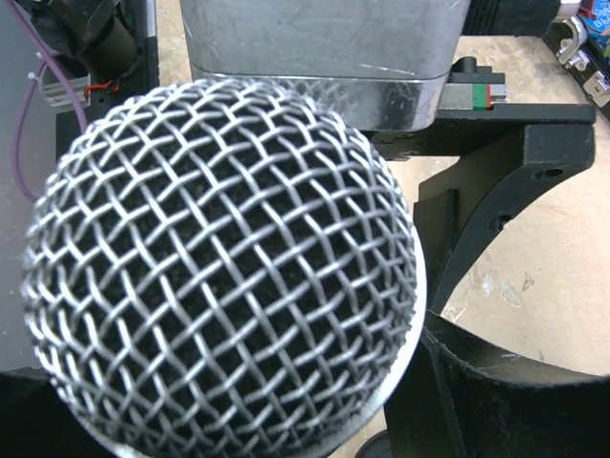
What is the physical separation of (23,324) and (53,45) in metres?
0.291

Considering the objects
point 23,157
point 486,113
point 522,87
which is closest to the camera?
point 486,113

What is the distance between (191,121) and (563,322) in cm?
41.6

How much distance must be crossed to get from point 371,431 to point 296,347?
365 mm

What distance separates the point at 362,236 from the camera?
0.059 meters

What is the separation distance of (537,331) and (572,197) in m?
0.134

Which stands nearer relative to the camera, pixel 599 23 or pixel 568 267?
pixel 568 267

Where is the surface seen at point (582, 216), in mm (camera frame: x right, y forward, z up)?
(265, 396, 12)

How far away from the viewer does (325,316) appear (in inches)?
2.19

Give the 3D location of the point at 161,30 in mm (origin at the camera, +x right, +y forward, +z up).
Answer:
(-179, 512, 247)

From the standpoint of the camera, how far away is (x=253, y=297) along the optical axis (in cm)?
5.3

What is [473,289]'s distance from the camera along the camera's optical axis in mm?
392

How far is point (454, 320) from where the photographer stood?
0.387 m

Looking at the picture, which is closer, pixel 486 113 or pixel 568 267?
pixel 486 113

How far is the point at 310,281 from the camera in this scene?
55 millimetres

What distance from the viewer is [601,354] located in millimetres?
365

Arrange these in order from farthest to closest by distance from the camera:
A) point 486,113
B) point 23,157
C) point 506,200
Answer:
1. point 23,157
2. point 506,200
3. point 486,113

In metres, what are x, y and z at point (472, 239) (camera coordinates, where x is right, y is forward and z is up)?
(0.063, 0.157, -0.004)

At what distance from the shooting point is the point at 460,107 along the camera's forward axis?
0.116 metres

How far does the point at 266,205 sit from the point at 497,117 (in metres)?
0.090

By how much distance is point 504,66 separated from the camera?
44.3 centimetres

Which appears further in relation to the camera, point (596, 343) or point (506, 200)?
point (596, 343)
